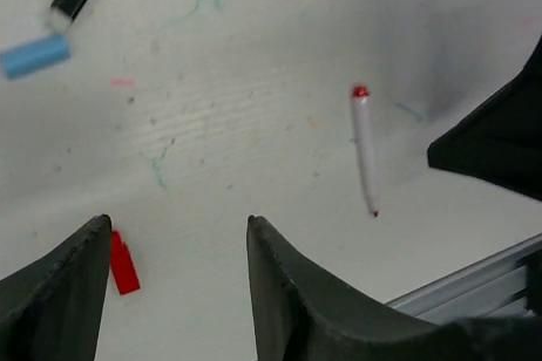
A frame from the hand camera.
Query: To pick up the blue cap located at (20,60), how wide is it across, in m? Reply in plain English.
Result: The physical width of the blue cap located at (20,60) comes out to 0.013m.
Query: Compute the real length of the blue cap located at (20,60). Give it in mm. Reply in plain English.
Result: Based on the photo, the length of the blue cap located at (20,60) is estimated at 31mm.
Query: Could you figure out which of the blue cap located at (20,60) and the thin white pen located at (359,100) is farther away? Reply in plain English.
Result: Checking the blue cap located at (20,60) against the thin white pen located at (359,100), the farther from the camera turns out to be the thin white pen.
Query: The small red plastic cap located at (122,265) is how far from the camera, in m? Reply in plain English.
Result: The range from the camera to the small red plastic cap located at (122,265) is 0.241m.
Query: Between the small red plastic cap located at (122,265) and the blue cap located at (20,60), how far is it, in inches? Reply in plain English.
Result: The estimated distance from the small red plastic cap located at (122,265) to the blue cap located at (20,60) is 4.5in.
